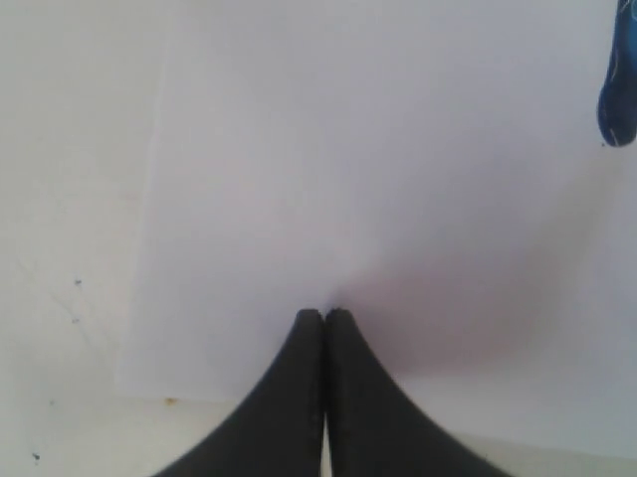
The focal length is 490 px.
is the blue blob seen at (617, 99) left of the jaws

no

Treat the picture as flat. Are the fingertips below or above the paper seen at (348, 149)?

below

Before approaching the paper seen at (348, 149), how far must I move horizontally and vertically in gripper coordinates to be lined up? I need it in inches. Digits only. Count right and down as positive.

0.3, -1.7

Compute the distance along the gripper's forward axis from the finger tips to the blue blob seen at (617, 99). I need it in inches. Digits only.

1.5

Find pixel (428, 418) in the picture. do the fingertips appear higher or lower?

higher

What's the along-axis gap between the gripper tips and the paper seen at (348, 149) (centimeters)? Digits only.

2.5

